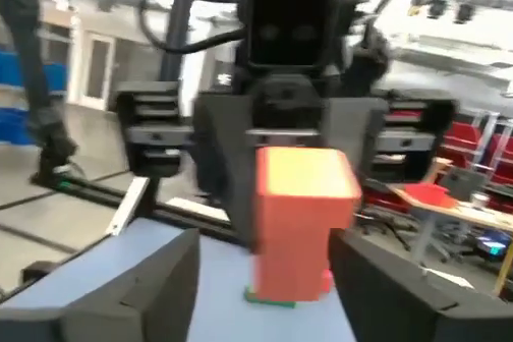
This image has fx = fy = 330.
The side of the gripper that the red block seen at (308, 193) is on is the right.
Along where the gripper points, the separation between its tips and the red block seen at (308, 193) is 0.006 m.
